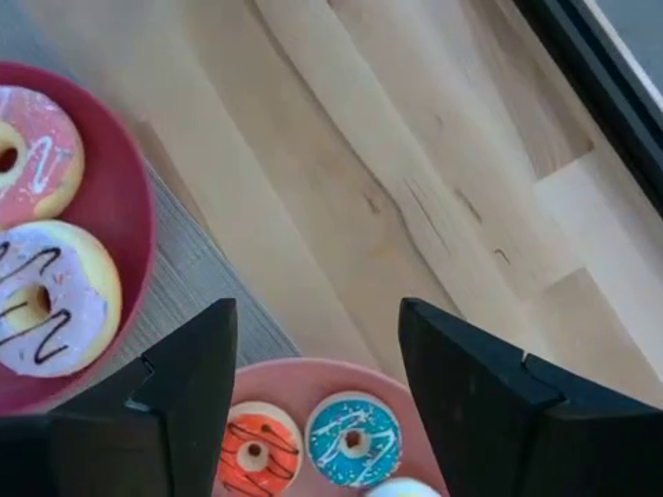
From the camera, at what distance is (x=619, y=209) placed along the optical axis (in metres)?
0.276

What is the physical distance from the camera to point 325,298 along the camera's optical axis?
26.1 centimetres

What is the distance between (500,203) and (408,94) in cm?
8.4

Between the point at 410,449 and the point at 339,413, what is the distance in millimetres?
44

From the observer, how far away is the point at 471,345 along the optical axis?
0.269 feet

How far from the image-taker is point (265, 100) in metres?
0.269

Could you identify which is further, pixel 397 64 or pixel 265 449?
pixel 397 64

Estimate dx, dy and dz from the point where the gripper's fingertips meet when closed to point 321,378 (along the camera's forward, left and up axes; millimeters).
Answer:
(124, 5, -50)

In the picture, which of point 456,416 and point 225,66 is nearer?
point 456,416

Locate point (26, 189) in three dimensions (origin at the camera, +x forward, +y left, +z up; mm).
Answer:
(223, 162, 31)

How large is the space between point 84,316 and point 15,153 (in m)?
0.107

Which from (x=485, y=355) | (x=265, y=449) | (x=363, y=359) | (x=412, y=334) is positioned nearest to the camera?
(x=485, y=355)

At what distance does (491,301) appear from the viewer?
0.267 metres

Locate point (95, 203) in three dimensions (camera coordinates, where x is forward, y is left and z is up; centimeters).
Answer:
(24.9, 13.8, 2.6)

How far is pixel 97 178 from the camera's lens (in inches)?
9.80

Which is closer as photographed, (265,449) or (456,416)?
(456,416)

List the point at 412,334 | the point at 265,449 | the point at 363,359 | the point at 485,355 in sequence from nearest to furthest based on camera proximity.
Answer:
the point at 485,355
the point at 412,334
the point at 265,449
the point at 363,359

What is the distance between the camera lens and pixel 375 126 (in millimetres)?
272

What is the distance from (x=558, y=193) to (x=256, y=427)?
0.215 m

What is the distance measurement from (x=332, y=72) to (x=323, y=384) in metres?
0.182

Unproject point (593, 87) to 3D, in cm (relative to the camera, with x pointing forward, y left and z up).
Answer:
(27.4, -15.0, 9.3)

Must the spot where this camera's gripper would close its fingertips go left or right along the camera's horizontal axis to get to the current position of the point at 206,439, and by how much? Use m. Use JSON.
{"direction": "left", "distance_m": 0.020}

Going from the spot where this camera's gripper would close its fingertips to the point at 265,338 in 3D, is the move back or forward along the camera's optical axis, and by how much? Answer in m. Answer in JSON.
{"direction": "forward", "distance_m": 0.146}

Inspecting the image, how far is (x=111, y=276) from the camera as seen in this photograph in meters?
0.218

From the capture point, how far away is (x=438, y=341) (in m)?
0.088

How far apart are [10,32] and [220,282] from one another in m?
0.209

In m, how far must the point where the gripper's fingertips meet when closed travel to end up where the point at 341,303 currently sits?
0.152
